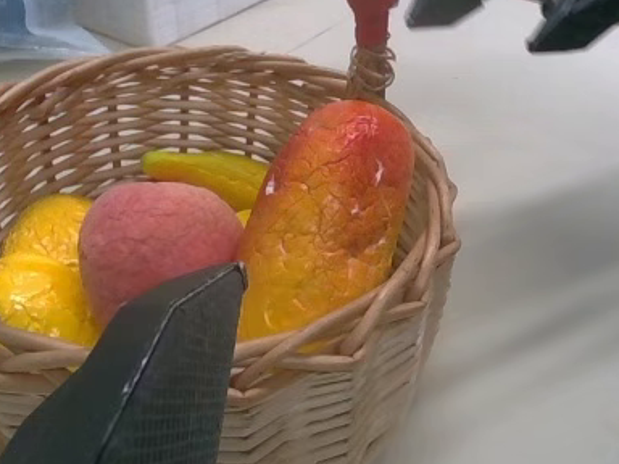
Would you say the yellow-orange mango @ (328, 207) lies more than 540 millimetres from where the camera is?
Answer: no
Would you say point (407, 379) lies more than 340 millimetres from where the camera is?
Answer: no
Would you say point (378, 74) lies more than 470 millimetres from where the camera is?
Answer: no
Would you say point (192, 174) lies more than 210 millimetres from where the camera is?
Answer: yes
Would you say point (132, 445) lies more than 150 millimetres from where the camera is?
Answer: no
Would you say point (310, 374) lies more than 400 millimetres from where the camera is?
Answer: no
